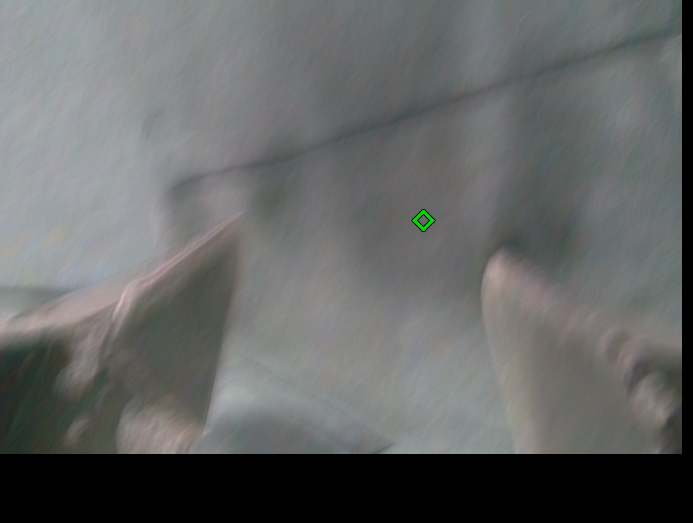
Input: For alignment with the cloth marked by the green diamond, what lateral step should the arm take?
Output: Right: 22 mm.
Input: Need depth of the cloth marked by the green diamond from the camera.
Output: About 151 mm.
